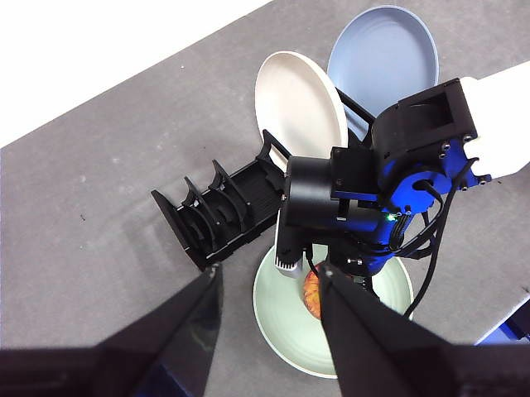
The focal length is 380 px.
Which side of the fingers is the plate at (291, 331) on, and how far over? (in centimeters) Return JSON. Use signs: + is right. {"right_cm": 3}
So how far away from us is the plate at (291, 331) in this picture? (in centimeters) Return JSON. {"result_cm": 48}
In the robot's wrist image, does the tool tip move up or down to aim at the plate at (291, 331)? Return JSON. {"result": "down"}
